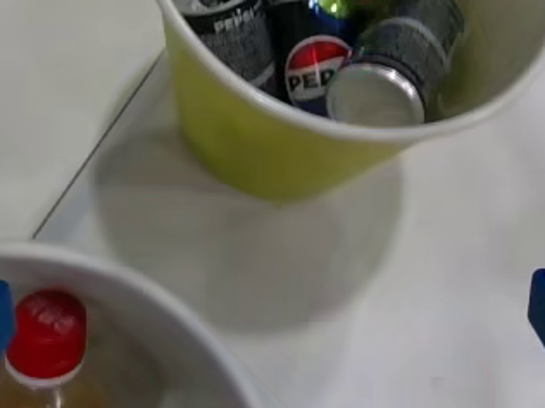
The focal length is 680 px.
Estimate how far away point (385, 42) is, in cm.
35.5
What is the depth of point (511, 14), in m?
0.361
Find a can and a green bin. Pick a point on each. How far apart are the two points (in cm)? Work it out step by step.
Can: at (394, 59), depth ≈ 34.5 cm
Green bin: at (237, 136), depth ≈ 35.5 cm
Offset in the image plane ≈ 9.0 cm
Depth offset = 35.5 − 34.5 = 1.0 cm
Total distance = √(offset in the image plane² + depth offset²) = √(9.0² + 1.0²) = 9.1 cm
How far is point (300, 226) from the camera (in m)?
0.490
